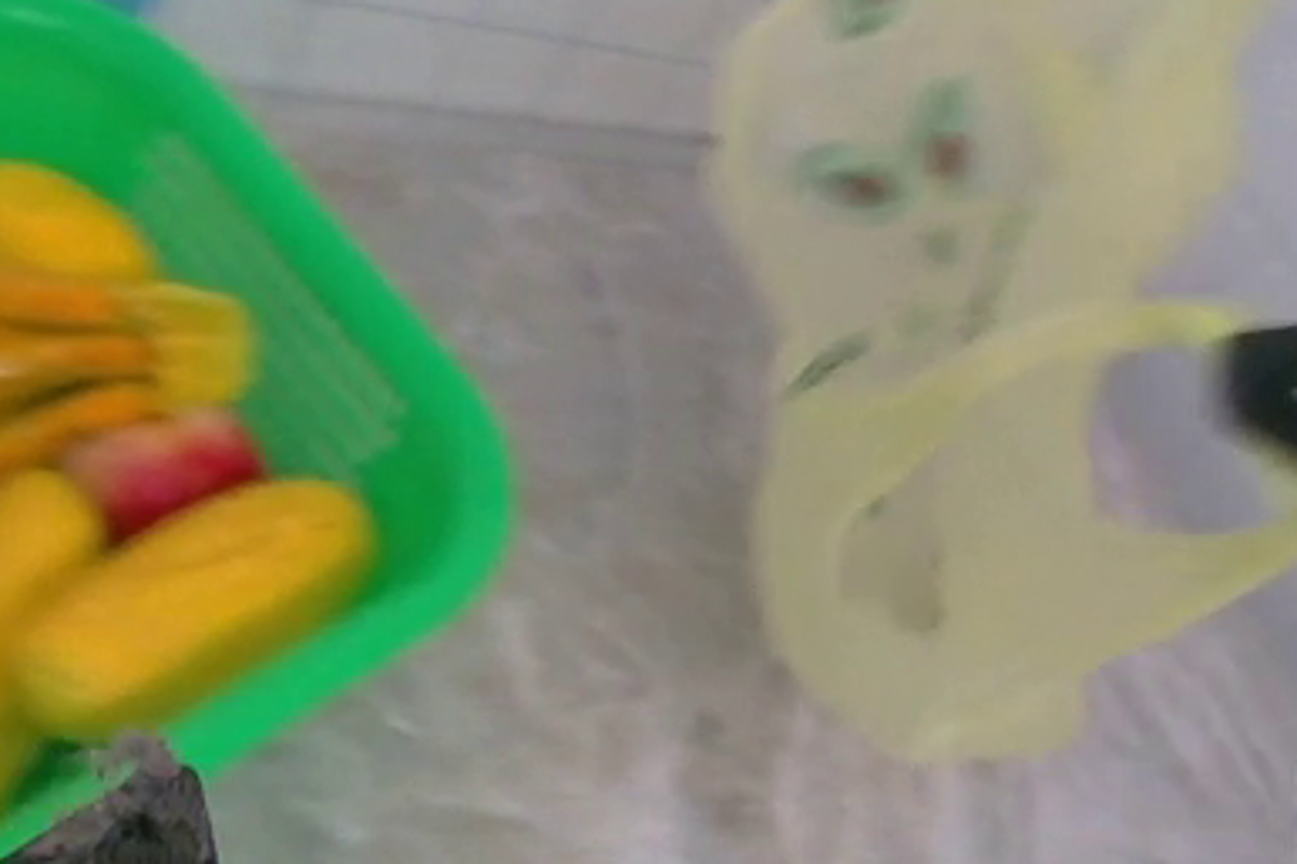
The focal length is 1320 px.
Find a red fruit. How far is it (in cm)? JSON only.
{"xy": [162, 465], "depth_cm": 40.1}
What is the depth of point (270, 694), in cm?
33.0
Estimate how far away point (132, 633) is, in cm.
34.0
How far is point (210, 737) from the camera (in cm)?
31.5
